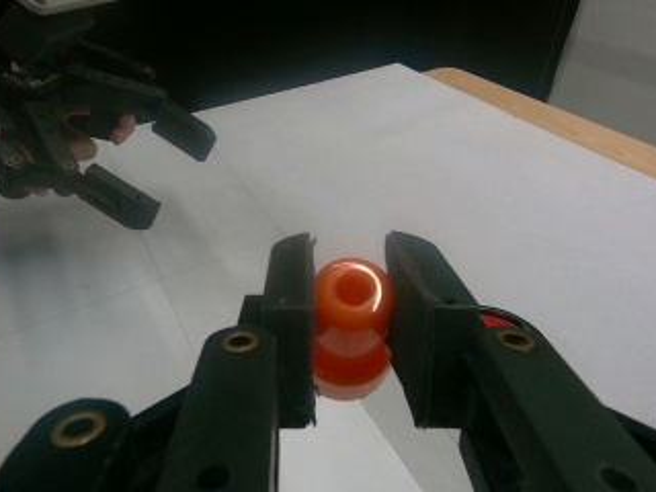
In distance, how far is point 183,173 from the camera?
398 millimetres

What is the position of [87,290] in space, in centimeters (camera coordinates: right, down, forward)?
(-15.9, 2.9, 28.8)

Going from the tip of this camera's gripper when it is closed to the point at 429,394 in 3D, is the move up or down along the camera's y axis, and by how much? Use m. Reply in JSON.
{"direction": "down", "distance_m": 0.019}

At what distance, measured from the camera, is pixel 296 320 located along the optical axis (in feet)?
0.243

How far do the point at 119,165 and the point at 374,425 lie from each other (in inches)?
13.07

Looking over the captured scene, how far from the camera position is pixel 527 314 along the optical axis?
0.270 metres

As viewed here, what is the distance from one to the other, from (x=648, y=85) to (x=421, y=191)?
4.791 feet

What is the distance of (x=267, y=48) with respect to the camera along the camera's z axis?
67.2 cm

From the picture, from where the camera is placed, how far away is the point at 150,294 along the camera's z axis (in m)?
0.285

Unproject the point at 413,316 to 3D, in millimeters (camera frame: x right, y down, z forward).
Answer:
(15, 13, 81)

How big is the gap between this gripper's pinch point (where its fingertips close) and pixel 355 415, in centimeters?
13.4

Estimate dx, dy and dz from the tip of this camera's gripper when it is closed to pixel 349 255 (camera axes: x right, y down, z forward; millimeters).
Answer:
(11, 0, 206)

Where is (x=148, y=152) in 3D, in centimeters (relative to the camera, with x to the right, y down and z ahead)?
(-17.5, -9.1, 42.6)

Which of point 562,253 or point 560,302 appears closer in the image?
point 560,302

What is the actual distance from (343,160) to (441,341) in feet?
1.148

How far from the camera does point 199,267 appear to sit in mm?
304

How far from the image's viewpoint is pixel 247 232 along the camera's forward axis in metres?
0.333

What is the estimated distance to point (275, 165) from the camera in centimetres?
40.6

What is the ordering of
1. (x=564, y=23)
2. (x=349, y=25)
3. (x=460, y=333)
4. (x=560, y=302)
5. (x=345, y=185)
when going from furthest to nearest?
1. (x=564, y=23)
2. (x=349, y=25)
3. (x=345, y=185)
4. (x=560, y=302)
5. (x=460, y=333)

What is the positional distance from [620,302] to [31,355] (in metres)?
0.350

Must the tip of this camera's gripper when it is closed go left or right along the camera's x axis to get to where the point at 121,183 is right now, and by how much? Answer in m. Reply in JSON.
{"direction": "left", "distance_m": 0.111}

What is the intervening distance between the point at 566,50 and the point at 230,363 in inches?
71.78

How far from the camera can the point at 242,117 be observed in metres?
0.479

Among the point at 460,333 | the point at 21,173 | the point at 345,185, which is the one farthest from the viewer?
the point at 345,185

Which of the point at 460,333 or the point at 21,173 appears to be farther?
the point at 21,173

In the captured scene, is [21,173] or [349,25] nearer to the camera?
[21,173]
